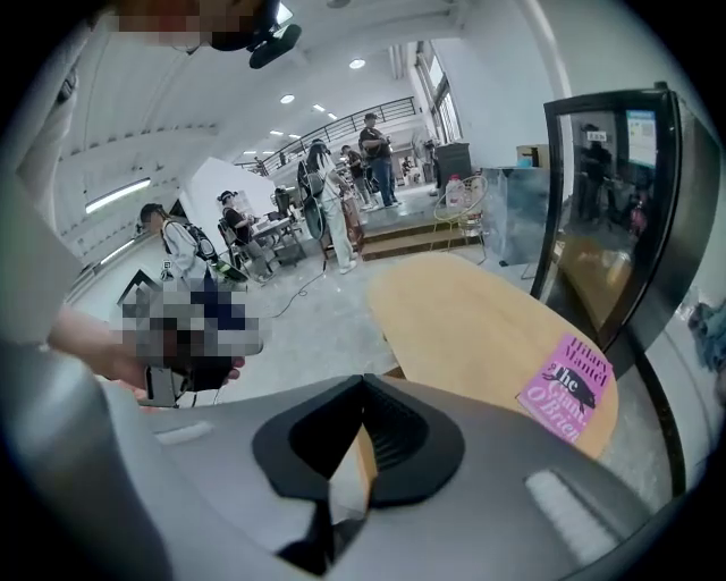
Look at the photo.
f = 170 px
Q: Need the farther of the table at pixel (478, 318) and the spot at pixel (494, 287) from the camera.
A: the spot at pixel (494, 287)
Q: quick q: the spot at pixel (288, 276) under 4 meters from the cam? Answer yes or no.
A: yes
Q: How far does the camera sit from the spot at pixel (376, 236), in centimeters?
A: 226.6 centimeters
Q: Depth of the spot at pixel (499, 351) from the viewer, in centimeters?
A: 35.7 centimeters
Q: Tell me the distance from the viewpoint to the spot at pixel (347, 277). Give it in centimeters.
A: 192.3 centimeters
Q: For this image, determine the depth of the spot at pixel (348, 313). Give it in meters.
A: 1.394 meters
